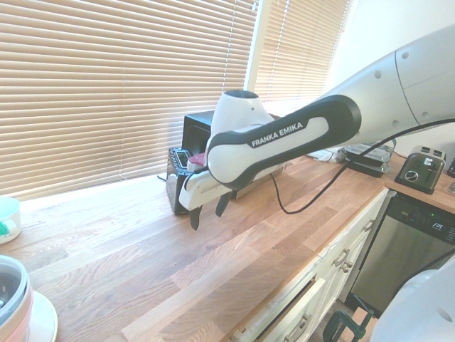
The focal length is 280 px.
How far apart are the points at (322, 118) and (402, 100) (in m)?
0.091
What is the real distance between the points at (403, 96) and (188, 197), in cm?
41.1
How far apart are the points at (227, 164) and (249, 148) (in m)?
0.046
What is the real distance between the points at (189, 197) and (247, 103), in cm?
22.4
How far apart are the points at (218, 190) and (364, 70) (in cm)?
39.2
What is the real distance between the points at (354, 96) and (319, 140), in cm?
6.7
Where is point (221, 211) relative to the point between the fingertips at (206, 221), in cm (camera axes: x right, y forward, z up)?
3.9, 1.1, 2.4
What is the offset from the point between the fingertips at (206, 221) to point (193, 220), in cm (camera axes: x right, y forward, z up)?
-2.7, -5.6, 1.3
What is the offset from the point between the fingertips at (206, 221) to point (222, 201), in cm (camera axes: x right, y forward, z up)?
4.1, -0.2, 5.4
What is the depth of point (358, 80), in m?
0.360
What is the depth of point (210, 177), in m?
0.604
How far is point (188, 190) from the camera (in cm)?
58.7
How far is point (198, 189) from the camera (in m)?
0.592
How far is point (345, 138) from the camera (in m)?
0.362
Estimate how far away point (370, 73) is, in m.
0.355
